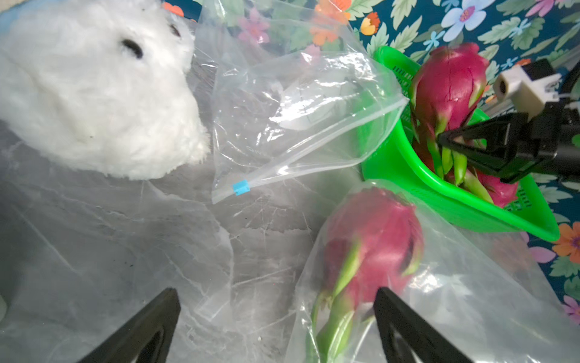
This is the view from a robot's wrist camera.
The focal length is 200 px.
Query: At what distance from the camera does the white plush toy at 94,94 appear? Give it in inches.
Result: It's roughly 5in from the lens.
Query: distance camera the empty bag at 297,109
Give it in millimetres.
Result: The depth is 199mm.
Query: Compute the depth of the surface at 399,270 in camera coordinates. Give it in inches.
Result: I'd say 7in.
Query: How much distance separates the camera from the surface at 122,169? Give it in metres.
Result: Roughly 0.14m from the viewpoint.
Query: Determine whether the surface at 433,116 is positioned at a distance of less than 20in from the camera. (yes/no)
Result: Yes
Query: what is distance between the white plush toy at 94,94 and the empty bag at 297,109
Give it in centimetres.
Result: roughly 15cm
